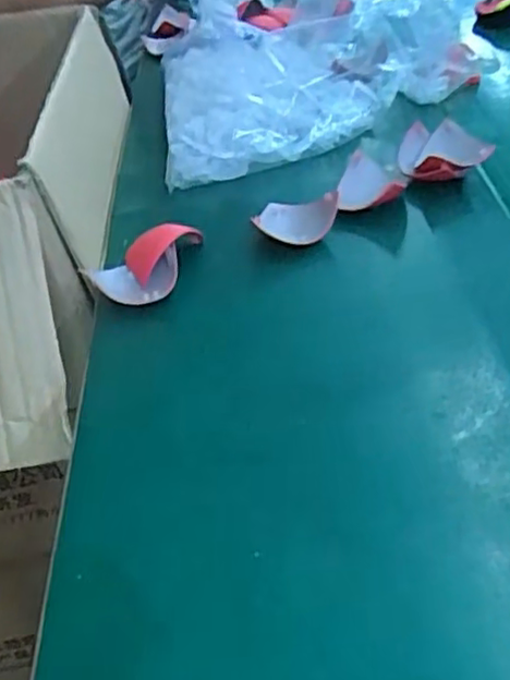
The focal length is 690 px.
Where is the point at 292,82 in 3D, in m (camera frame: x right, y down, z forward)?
(0.033, -0.216, 0.599)

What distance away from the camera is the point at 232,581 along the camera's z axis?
30.9 centimetres

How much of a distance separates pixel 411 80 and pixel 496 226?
213 mm

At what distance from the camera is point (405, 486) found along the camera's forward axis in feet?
1.097

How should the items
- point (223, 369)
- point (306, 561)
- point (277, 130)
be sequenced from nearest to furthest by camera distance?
point (306, 561), point (223, 369), point (277, 130)

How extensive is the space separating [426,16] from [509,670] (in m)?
0.601

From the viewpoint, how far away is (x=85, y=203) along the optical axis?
91.7cm

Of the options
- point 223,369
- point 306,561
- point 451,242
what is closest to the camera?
point 306,561

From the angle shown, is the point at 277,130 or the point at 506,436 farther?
the point at 277,130

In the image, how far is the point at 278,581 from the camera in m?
0.306

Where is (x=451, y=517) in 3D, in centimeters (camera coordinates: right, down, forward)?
(9.3, 8.4, 31.5)

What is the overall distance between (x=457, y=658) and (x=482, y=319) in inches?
8.30

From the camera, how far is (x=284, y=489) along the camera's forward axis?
0.349 metres

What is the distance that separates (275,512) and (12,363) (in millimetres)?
210

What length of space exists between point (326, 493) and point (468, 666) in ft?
0.356

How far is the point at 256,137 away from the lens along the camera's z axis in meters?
0.578

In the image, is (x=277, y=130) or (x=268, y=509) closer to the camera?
(x=268, y=509)

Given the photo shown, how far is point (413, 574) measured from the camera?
11.62 inches

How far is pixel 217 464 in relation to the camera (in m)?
0.371

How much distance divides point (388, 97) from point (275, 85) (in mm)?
118

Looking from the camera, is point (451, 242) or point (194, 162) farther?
point (194, 162)

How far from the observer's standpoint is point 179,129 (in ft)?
2.022

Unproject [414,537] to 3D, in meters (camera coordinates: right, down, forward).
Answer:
(0.074, 0.092, 0.309)
